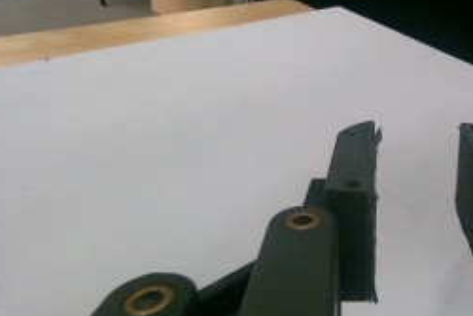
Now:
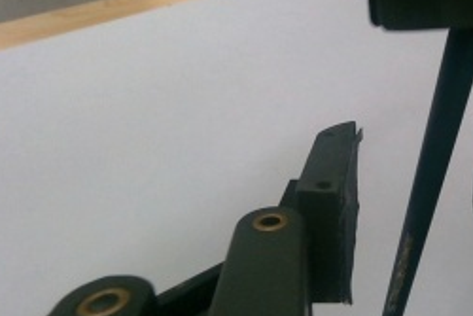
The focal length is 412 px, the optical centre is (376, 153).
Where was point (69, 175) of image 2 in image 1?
[185, 159]
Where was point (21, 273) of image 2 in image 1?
[165, 235]
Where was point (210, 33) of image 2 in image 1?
[279, 51]
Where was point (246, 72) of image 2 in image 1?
[317, 88]
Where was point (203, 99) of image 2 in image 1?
[285, 107]
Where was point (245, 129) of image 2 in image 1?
[326, 136]
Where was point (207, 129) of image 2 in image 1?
[294, 133]
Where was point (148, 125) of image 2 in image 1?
[243, 125]
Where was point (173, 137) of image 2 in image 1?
[266, 136]
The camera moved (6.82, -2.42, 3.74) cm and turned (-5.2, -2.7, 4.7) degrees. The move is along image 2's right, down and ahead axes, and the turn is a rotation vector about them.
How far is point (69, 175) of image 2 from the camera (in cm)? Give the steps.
In image 1: (185, 159)
Lens distortion: small
With the camera's turn undone = (185, 159) rotated by (5.2, 2.7, -4.7) degrees = (207, 136)
Disparity in x = 207 − 69 = 138 px
Pixels from centre = 207 − 376 = -169 px
Depth = (focal length × move right − pixels from centre × move ahead) / disparity = (412 × 6.82 − (-169) × 3.74) / 138 = (2809.84 − (-632.06)) / 138 = 3441.9 / 138 = 24.9 cm
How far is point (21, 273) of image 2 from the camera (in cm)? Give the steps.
In image 1: (165, 235)
Lens distortion: small
With the camera's turn undone = (165, 235) rotated by (5.2, 2.7, -4.7) degrees = (198, 211)
Disparity in x = 198 − 21 = 177 px
Pixels from centre = 198 − 376 = -178 px
Depth = (focal length × move right − pixels from centre × move ahead) / disparity = (412 × 6.82 − (-178) × 3.74) / 177 = (2809.84 − (-665.72)) / 177 = 3475.56 / 177 = 19.6 cm
